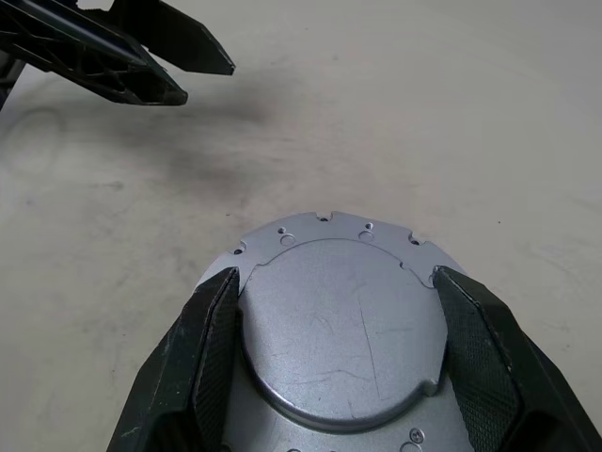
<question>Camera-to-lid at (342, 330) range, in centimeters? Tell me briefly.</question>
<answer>About 9.2 centimetres from the camera.</answer>
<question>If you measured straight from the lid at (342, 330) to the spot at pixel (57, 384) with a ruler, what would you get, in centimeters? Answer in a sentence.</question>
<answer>I'd say 9.6 centimetres.</answer>
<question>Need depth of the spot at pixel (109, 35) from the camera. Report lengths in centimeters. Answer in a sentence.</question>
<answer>The spot at pixel (109, 35) sits about 13.1 centimetres away.</answer>
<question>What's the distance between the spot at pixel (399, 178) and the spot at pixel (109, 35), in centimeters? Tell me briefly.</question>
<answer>Looks like 13.8 centimetres.</answer>
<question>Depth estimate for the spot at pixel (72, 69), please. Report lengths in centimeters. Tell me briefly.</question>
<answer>14.3 centimetres.</answer>
